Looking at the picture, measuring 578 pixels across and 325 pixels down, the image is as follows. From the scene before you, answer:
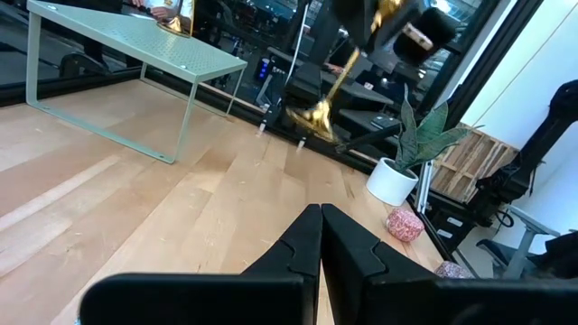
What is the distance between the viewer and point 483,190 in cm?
78.0

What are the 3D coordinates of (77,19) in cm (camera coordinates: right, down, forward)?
(-27.1, -18.5, 36.6)

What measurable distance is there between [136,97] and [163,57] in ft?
0.802

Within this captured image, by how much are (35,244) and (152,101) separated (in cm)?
41.4

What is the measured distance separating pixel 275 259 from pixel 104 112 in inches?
20.42

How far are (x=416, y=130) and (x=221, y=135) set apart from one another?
1.397 feet

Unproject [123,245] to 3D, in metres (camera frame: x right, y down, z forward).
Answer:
(-0.157, 0.074, 0.271)

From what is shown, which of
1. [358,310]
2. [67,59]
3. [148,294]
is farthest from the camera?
[67,59]

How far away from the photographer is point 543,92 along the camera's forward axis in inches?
67.63

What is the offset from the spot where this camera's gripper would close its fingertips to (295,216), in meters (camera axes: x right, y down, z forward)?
(-0.004, 0.057, 0.334)

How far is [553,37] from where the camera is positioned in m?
1.638

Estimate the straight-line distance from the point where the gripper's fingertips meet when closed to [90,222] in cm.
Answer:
26.5

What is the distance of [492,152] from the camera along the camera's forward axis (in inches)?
71.61

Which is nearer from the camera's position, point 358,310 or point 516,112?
point 358,310

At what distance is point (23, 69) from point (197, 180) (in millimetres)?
325

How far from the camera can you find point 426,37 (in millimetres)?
327

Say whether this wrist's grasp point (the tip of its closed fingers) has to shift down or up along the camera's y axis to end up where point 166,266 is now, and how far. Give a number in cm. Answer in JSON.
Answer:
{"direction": "down", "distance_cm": 7.5}

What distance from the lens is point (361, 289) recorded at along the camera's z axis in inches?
2.37

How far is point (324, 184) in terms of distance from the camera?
595 mm

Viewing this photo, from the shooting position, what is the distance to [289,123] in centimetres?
73.9

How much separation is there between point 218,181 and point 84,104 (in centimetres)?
25.7

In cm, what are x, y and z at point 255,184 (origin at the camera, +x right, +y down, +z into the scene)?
(-5.9, 3.1, 47.6)

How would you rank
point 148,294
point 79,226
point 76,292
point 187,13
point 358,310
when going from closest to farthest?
1. point 148,294
2. point 358,310
3. point 76,292
4. point 79,226
5. point 187,13

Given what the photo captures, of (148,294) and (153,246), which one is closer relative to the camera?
(148,294)

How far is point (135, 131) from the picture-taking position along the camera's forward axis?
0.461 meters

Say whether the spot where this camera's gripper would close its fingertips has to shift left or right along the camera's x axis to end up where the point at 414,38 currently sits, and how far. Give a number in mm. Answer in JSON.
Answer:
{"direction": "right", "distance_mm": 131}

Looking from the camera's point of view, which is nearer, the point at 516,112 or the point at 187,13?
the point at 187,13
